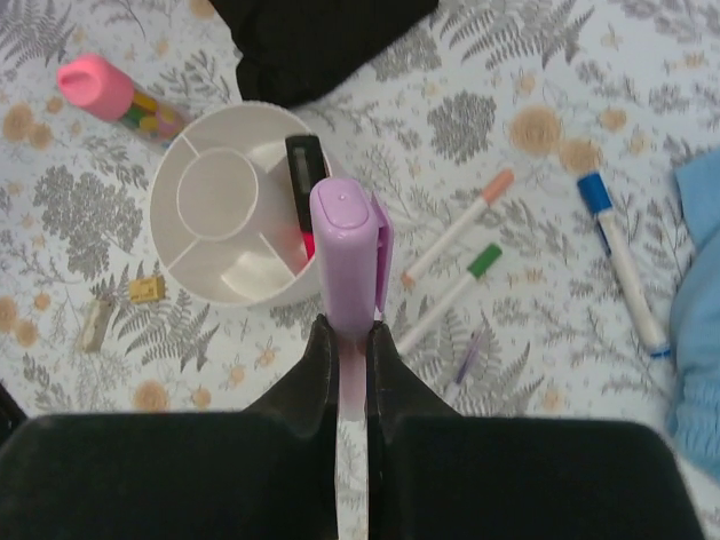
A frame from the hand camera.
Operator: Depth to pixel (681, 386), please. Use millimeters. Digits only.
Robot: 310
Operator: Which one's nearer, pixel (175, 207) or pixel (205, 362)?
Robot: pixel (175, 207)
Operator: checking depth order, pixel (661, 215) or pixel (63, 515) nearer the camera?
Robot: pixel (63, 515)
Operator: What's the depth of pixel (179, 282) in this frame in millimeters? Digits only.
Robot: 326
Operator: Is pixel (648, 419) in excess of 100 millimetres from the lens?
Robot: Yep
